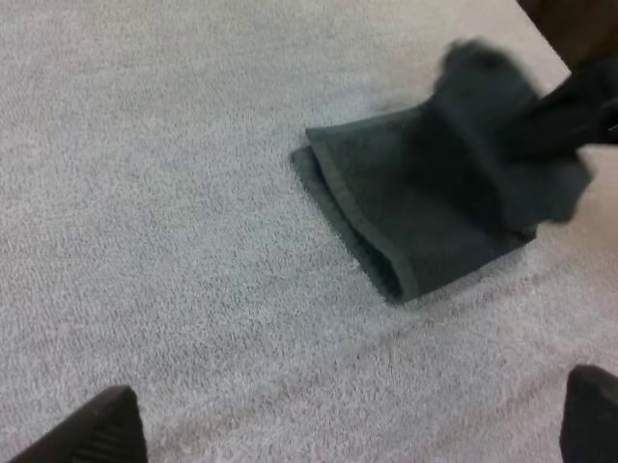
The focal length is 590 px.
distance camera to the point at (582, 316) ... 18 in
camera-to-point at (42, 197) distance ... 13 in
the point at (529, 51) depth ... 24 in
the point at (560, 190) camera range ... 15 in
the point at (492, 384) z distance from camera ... 15 in
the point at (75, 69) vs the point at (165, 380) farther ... the point at (75, 69)
